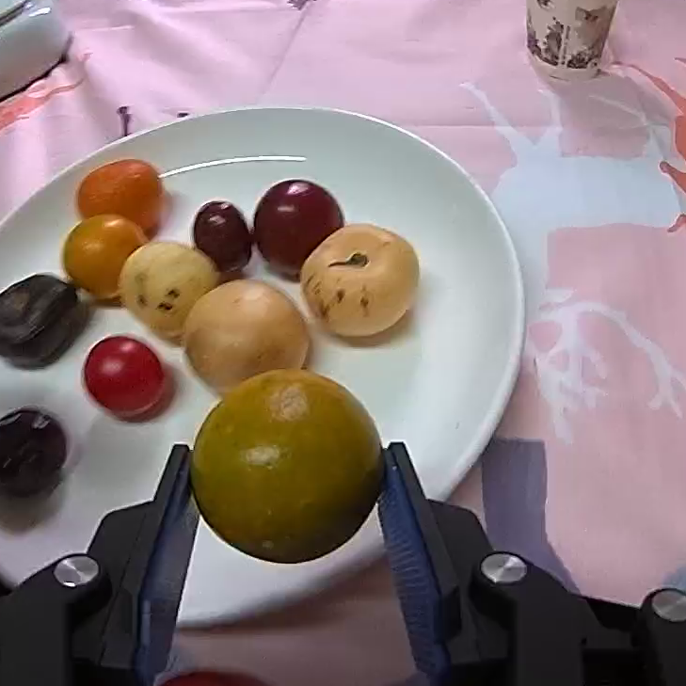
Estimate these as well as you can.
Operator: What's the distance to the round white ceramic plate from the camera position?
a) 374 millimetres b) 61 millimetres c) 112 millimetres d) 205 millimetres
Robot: d
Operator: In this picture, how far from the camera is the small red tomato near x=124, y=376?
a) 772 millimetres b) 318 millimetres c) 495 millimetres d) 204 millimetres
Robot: d
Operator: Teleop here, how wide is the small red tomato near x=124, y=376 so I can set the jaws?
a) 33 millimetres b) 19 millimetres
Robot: a
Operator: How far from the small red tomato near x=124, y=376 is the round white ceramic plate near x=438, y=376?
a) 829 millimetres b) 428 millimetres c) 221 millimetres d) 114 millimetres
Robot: d
